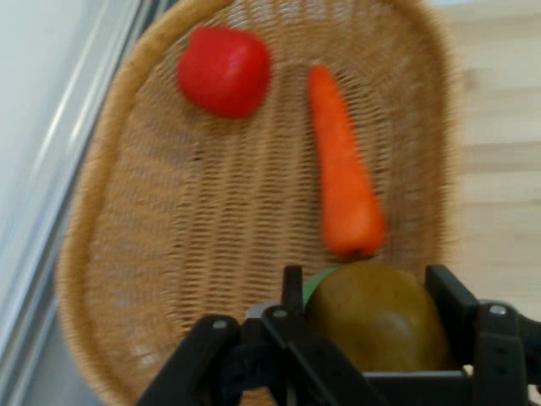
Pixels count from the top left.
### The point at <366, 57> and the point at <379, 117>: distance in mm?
55 mm

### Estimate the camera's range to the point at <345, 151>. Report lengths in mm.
374 mm

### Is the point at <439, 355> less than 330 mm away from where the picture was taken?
Yes

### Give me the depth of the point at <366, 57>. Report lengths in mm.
424 mm

